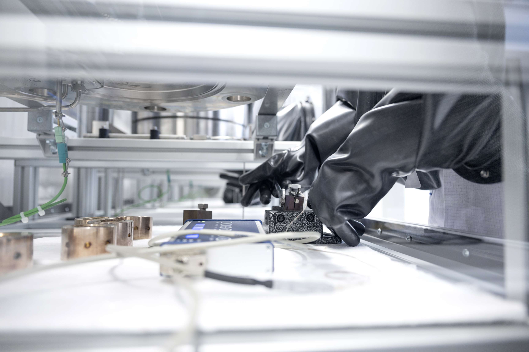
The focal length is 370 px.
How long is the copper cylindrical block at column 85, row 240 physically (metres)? around 0.067 m
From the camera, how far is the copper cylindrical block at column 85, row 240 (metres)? around 0.440 m
